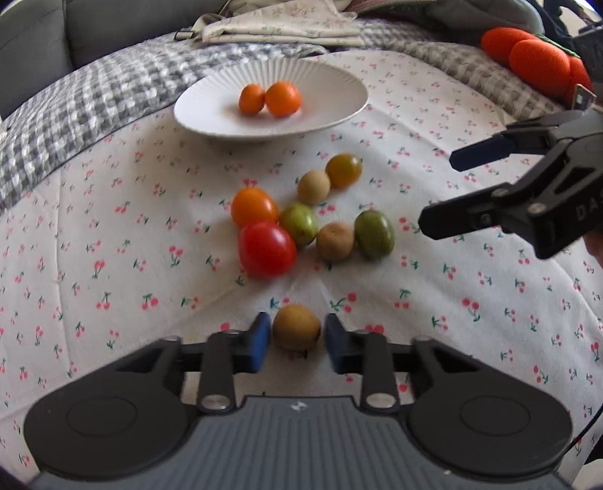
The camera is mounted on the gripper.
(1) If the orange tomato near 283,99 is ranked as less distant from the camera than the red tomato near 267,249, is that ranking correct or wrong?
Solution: wrong
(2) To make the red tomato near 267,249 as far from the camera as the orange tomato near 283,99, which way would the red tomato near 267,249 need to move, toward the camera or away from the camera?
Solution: away from the camera
